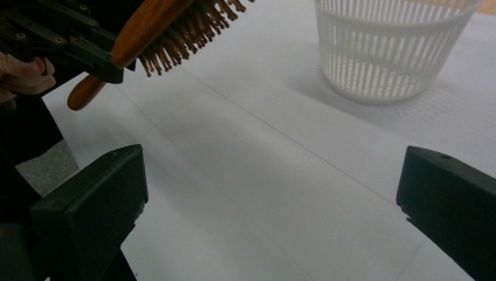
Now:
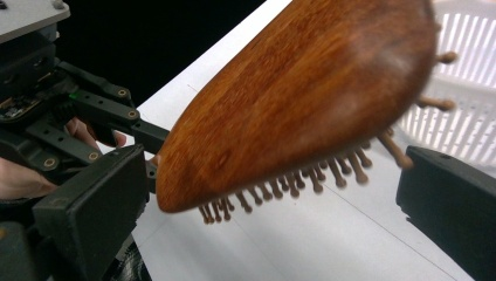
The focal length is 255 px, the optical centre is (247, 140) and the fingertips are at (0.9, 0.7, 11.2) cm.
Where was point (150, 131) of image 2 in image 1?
[107, 35]
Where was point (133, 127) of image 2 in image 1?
[94, 29]
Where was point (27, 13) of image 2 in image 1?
out of view
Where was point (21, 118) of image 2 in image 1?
out of view
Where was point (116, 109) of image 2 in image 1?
[78, 16]
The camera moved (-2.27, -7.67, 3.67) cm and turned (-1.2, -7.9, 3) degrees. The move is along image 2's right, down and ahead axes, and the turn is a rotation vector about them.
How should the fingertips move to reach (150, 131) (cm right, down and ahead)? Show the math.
Same point in image 1: (107, 35)
Lens distortion: small
With the camera's turn undone = (107, 35) rotated by (1.2, 7.9, -3) degrees = (144, 42)
Shift in y = 42 − 131 = -89 px
Pixels from centre = 42 − 140 = -98 px
Depth = (focal length × move down − pixels from centre × move ahead) / shift = (255 × (-7.67) − (-98) × 3.67) / (-89) = (-1955.85 − (-359.66)) / (-89) = -1596.19 / (-89) = 17.9 cm
Right of the camera = (x − centre x) × depth / focal length = (150 − 247) × 17.9 / 255 = -6.8 cm
Down from the camera = (y − centre y) × depth / focal length = (131 − 140) × 17.9 / 255 = -0.6 cm
Offset = (right, down, depth) − fingertips = (-6.8, -0.6, 17.9) − (0.9, 0.7, 11.2) = (-7.7, -1.3, 6.7) cm
Would closing now pinch that exact spot? no
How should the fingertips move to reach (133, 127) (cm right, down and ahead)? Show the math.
Same point in image 1: (94, 29)
Lens distortion: small
With the camera's turn undone = (94, 29) rotated by (1.2, 7.9, -3) degrees = (132, 37)
Shift in y = 37 − 127 = -90 px
Pixels from centre = 37 − 140 = -103 px
Depth = (focal length × move down − pixels from centre × move ahead) / shift = (255 × (-7.67) − (-103) × 3.67) / (-90) = (-1955.85 − (-378.01)) / (-90) = -1577.84 / (-90) = 17.5 cm
Right of the camera = (x − centre x) × depth / focal length = (133 − 247) × 17.5 / 255 = -7.8 cm
Down from the camera = (y − centre y) × depth / focal length = (127 − 140) × 17.5 / 255 = -0.9 cm
Offset = (right, down, depth) − fingertips = (-7.8, -0.9, 17.5) − (0.9, 0.7, 11.2) = (-8.7, -1.6, 6.3) cm
Would closing now pinch that exact spot? no
